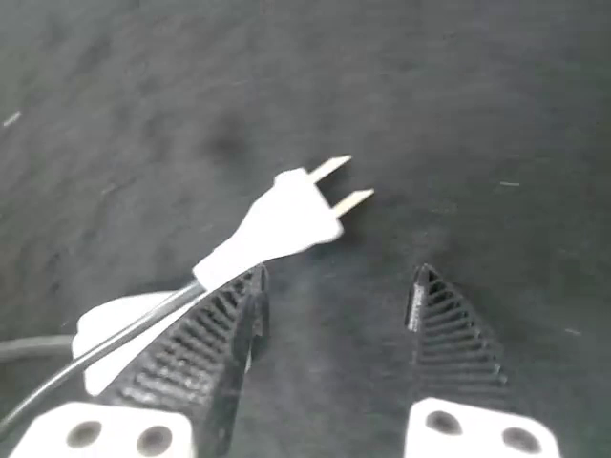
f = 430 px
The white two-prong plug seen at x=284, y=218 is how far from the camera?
13.3 centimeters
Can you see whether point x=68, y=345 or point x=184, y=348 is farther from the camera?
Point x=68, y=345
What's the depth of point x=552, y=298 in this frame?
12.6 centimeters
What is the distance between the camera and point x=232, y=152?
14.0 centimeters
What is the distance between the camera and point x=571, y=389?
12.8 centimeters
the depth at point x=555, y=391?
12.9 centimeters
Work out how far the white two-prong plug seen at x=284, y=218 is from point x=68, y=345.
9.7 centimeters
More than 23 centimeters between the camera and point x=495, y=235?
No
